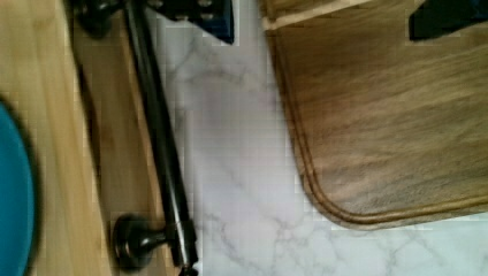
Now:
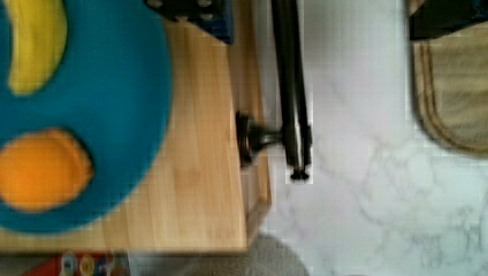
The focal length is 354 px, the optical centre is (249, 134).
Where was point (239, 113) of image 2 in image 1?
[126, 216]
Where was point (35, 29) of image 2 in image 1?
out of view
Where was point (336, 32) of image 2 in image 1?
[227, 125]
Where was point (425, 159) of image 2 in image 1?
[324, 235]
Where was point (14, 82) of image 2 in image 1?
out of view
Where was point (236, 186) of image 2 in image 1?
out of view
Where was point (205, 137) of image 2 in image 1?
[77, 249]
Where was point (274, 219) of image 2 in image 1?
out of view
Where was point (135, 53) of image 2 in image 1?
[7, 176]
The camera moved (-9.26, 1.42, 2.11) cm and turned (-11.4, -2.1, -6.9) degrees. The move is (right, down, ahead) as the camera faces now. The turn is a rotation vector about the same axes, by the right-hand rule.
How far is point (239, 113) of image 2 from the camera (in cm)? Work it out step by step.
Same point in image 1: (126, 216)
Lens distortion: small
Corrected for the turn = (126, 216) rotated by (11.4, 2.1, 6.9) degrees = (138, 130)
Disparity in x = 138 − 239 = -101 px
Pixels from centre = 138 − 249 = -111 px
Depth = (focal length × move right − pixels from centre × move ahead) ÷ disparity = (354 × (-9.26) − (-111) × 2.11) ÷ (-101) = (-3278.04 − (-234.21)) ÷ (-101) = -3043.83 ÷ (-101) = 30.1 cm
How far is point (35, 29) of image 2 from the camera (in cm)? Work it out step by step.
Same point in image 1: out of view, so can't triangulate
Depth by eye ≈ 23.7 cm
